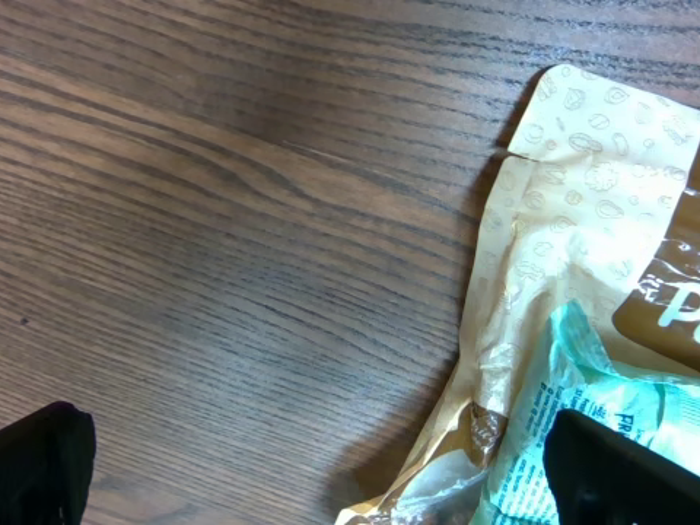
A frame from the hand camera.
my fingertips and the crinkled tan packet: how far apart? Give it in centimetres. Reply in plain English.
About 10.7 cm.
